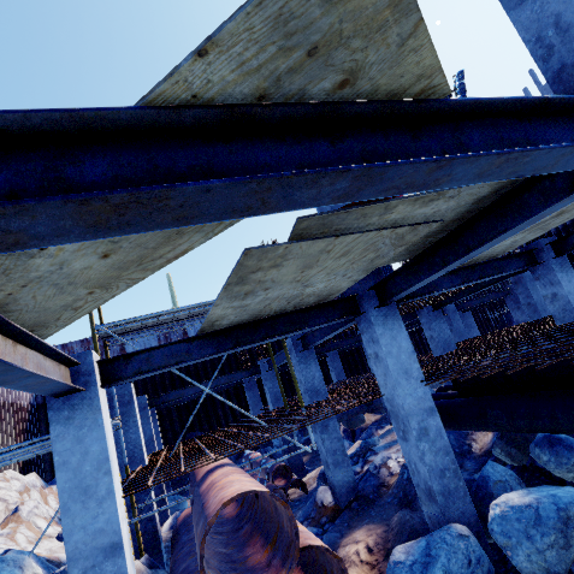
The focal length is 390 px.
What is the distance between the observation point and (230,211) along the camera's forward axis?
1722mm

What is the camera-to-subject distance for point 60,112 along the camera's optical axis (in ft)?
4.64

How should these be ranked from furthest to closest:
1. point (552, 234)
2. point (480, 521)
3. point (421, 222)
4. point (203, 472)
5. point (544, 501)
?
point (552, 234), point (203, 472), point (480, 521), point (544, 501), point (421, 222)

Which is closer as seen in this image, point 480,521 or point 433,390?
point 480,521

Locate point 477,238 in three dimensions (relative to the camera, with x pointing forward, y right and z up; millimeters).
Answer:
(4588, 2375, 606)

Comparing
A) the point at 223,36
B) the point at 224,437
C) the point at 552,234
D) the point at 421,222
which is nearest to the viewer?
the point at 223,36

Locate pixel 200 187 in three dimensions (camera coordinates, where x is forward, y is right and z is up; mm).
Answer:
(1467, -322, 382)

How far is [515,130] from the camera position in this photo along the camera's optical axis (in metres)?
2.29

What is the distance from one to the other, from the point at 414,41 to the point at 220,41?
0.82 m

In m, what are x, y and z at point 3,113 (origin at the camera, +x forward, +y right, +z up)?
(1.36, -0.96, 0.60)

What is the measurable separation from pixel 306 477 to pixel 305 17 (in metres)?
16.2

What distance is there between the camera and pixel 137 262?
2.93 meters

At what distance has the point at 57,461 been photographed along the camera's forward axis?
17.2ft

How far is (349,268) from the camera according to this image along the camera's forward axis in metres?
5.10

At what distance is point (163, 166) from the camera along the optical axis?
161 centimetres

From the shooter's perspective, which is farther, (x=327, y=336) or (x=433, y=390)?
(x=433, y=390)

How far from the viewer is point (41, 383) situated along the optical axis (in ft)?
13.6

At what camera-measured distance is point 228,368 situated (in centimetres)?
2548

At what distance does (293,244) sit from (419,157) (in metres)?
1.70

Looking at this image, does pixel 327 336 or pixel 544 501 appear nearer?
pixel 544 501

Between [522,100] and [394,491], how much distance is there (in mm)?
9863

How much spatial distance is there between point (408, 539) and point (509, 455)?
266 cm

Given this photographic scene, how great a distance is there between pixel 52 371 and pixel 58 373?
25 cm
